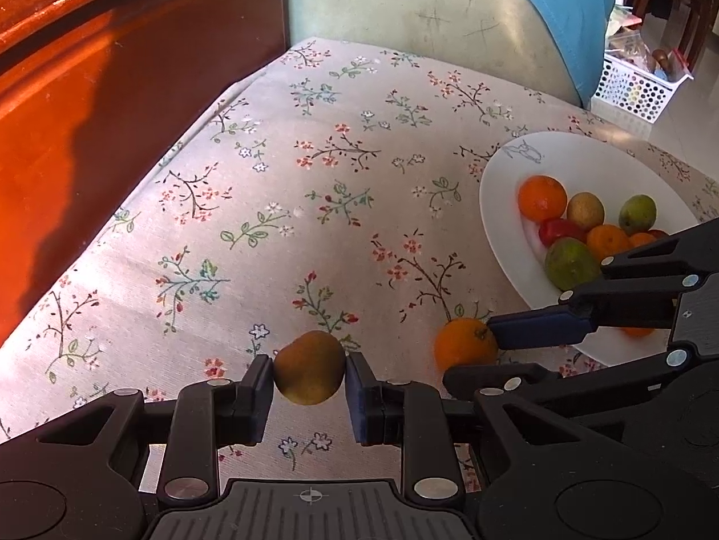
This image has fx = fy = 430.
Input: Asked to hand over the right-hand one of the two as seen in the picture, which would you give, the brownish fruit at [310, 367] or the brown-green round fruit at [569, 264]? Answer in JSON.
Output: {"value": "the brown-green round fruit"}
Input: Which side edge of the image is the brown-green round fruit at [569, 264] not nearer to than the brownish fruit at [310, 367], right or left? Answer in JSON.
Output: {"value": "left"}
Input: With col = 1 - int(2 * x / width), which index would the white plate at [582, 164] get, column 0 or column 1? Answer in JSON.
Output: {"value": "column 0"}
